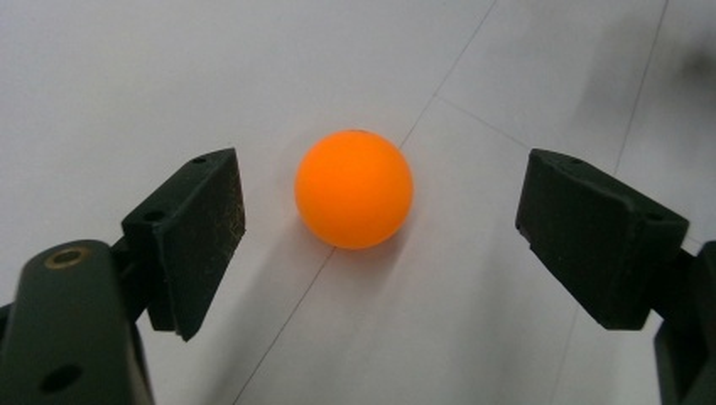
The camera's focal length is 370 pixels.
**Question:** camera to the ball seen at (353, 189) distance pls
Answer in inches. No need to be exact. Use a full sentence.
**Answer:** The range from the camera to the ball seen at (353, 189) is 4 in.

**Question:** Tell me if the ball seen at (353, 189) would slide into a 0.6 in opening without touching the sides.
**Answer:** no

